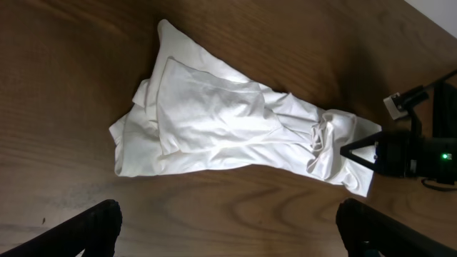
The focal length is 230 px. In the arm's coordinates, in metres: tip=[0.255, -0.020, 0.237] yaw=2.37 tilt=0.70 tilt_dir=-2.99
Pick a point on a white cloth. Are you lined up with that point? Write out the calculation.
White cloth: pixel (208, 121)
Going straight down, the gripper lands at: (148, 167)
Offset right in the picture ~ 0.081 m
Offset up in the picture ~ 0.065 m
Picture right, in the arm's axes = (cos(yaw), sin(yaw)) = (cos(2.37), sin(2.37)) = (-0.717, 0.697)
Picture up, in the arm's axes = (-sin(yaw), cos(yaw)) = (-0.697, -0.717)
Move = offset right * picture right + offset up * picture up = 0.081 * (-0.717, 0.697) + 0.065 * (-0.697, -0.717) = (-0.103, 0.010) m
New position = tip + move = (0.255, -0.020) + (-0.103, 0.010) = (0.152, -0.010) m
Distance to move = sqrt((-0.103)**2 + 0.010**2) = 0.103 m
Lined up (within 0.02 m)? 0.103 >= 0.02, so no
